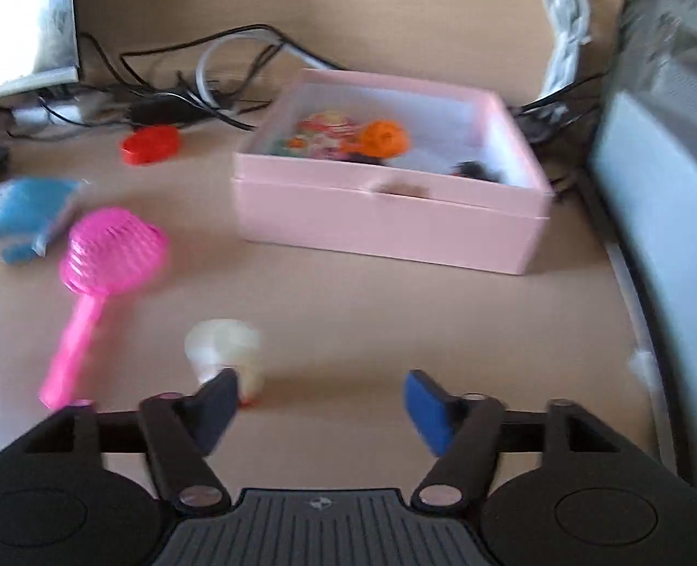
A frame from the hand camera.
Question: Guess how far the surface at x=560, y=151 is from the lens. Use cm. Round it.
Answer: 40 centimeters

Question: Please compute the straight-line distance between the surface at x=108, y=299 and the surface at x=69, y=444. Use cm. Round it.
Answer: 20 centimeters

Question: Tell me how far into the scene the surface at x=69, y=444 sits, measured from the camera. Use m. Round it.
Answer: 0.06 meters

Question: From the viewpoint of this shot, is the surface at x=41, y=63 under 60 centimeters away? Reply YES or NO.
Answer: YES

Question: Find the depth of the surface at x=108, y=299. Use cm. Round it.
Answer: 23 centimeters

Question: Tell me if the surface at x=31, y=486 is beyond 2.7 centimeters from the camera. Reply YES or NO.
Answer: YES

